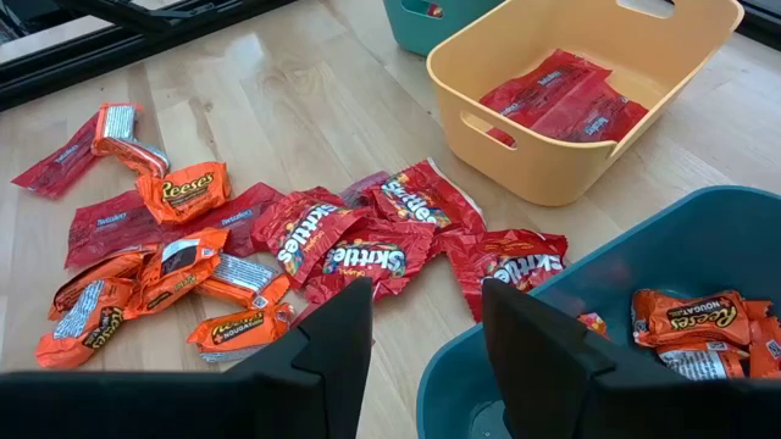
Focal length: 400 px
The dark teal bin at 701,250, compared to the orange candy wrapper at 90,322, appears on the right side in the image.
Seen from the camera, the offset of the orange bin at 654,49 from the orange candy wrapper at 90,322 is 0.42 meters to the right, 0.21 meters up and 0.07 meters forward.
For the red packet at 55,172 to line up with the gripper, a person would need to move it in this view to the right.
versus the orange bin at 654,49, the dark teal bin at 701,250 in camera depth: closer
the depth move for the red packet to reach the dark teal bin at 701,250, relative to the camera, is closer
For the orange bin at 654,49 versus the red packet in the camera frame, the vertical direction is up.
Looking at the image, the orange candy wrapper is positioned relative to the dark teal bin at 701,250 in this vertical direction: down.
